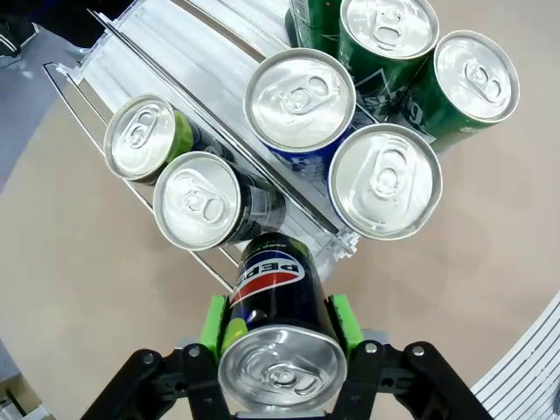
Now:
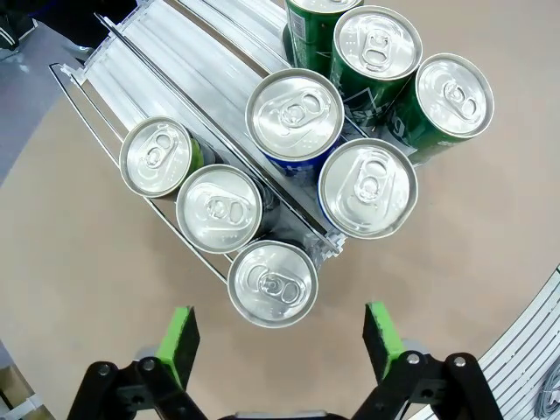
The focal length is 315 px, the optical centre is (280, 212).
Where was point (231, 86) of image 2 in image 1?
[232, 77]
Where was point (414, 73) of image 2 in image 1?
[431, 51]
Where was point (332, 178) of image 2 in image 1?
[343, 171]
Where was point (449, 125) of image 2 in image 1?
[473, 109]
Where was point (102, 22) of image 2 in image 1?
[97, 18]
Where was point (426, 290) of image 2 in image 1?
[445, 291]
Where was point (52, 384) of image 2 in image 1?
[57, 392]
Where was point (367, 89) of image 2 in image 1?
[381, 71]
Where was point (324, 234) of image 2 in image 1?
[335, 233]
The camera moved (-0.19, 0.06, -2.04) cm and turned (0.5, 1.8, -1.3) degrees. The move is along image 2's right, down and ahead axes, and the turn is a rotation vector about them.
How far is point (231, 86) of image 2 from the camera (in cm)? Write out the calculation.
Match in image 1: (232, 77)
Lens distortion: too large to triangulate
Depth ≈ 30.1 cm
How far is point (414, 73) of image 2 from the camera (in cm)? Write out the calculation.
Match in image 1: (431, 51)
Lens distortion: too large to triangulate
Depth ≈ 15.4 cm
